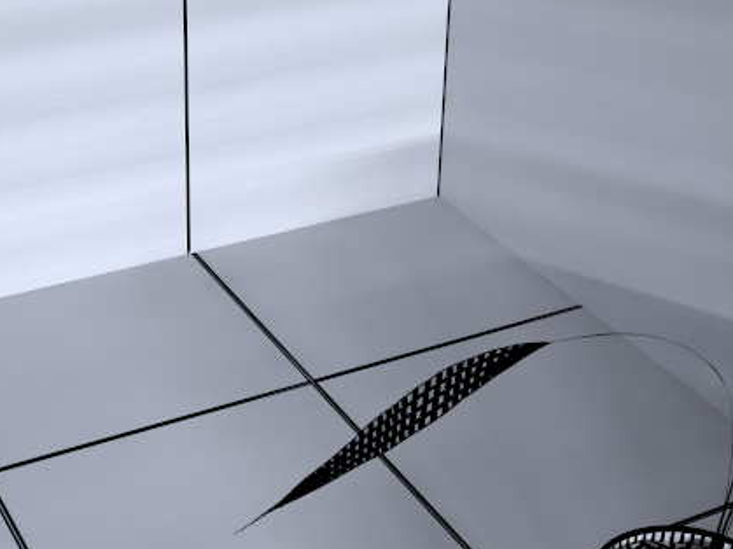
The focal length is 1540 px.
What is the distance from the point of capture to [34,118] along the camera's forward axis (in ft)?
9.37

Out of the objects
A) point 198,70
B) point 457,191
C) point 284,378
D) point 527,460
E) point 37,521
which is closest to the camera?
point 37,521

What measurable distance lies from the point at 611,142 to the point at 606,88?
0.10 m

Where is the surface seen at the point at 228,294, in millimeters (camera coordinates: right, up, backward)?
(-272, -38, -3041)

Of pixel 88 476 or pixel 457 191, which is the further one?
pixel 457 191

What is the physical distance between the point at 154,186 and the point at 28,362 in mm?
461

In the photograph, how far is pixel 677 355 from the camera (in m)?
2.83

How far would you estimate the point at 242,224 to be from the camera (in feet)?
10.5

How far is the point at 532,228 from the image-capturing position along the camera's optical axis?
314 cm

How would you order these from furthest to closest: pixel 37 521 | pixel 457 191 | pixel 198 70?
pixel 457 191
pixel 198 70
pixel 37 521

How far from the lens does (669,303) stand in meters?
2.81

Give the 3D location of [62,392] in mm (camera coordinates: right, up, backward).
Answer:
(-537, -206, -2729)

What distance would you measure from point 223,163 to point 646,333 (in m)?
0.90

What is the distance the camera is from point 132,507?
2.46 meters

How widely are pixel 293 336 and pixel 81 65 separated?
25.4 inches

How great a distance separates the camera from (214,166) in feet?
10.2

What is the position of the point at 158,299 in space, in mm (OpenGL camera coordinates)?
(-407, -48, -3013)

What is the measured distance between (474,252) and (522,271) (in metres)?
0.12

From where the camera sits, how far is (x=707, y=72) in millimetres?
2571

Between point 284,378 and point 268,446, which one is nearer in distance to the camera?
point 268,446

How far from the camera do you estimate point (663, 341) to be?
285 centimetres

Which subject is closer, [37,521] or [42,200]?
[37,521]

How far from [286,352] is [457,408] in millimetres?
347
